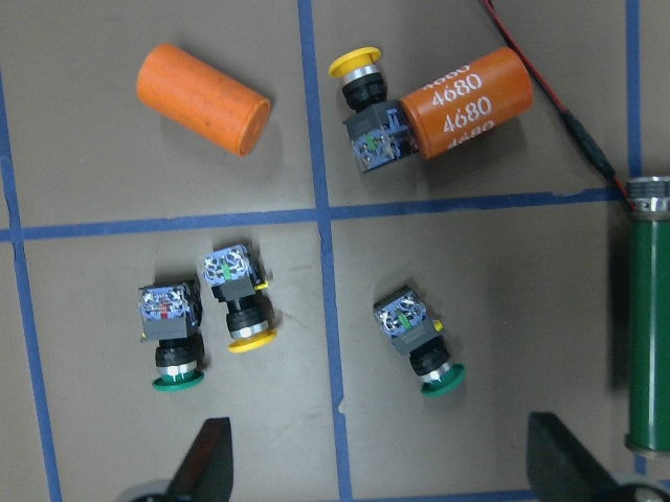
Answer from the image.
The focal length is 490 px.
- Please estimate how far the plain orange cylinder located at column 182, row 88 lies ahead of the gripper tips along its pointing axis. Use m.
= 0.180
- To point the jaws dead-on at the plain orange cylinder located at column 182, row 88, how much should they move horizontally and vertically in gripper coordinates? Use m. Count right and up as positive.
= [-0.117, 0.148]
